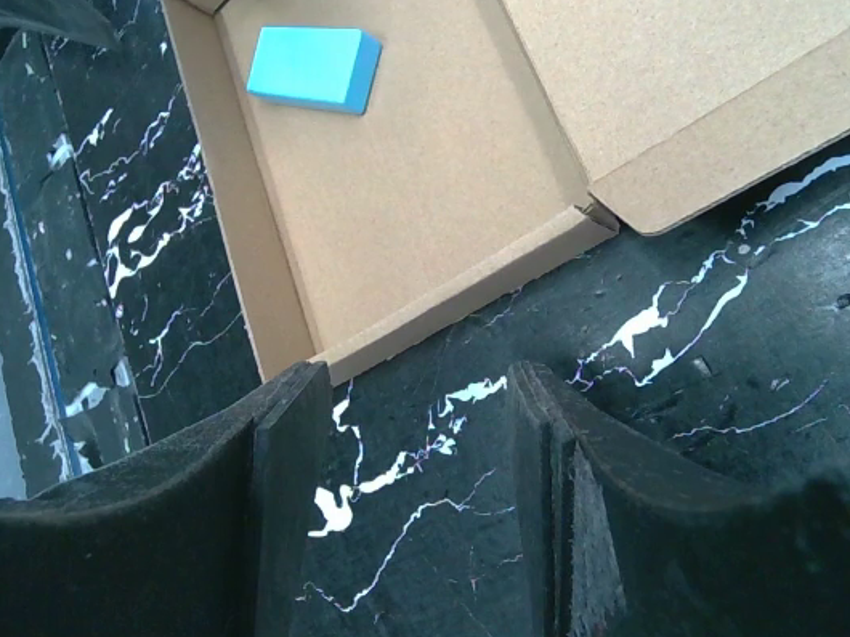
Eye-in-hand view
**Judging from the image, how far is the small blue block located at <305, 66> from the box located at <590, 73> (centimeters)? Just the number.**
13.0

**Grasp planning: width of the small blue block located at <305, 66> (centimeters)? Just the number.**
3.1

**What's the range from the camera to the small blue block located at <305, 66> (centimeters)? Just the number.**
24.9

**How far back from the lens is the box located at <590, 73> (centimeters)? Just the number.**
16.7

